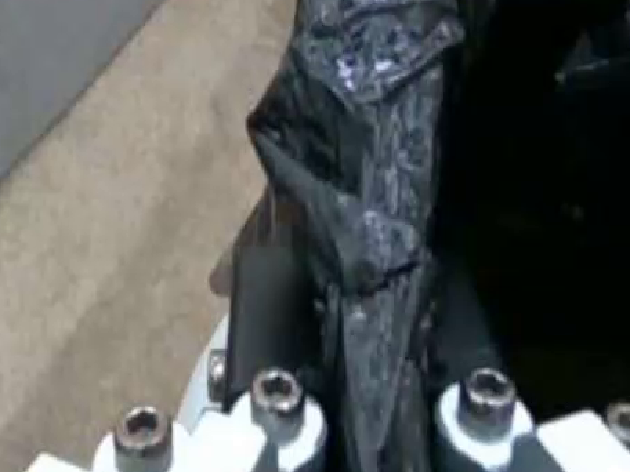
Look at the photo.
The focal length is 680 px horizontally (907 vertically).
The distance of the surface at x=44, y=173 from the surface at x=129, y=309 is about 158 millimeters.
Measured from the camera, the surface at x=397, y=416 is 96 millimeters away.
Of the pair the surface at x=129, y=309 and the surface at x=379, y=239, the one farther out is the surface at x=129, y=309.
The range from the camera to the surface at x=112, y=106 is 711 millimeters.
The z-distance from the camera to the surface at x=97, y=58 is 721 millimeters.
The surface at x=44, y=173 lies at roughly 639 millimeters from the camera.
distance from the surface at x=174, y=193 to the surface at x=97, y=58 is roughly 167 millimeters
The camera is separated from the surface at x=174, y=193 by 651 millimeters.
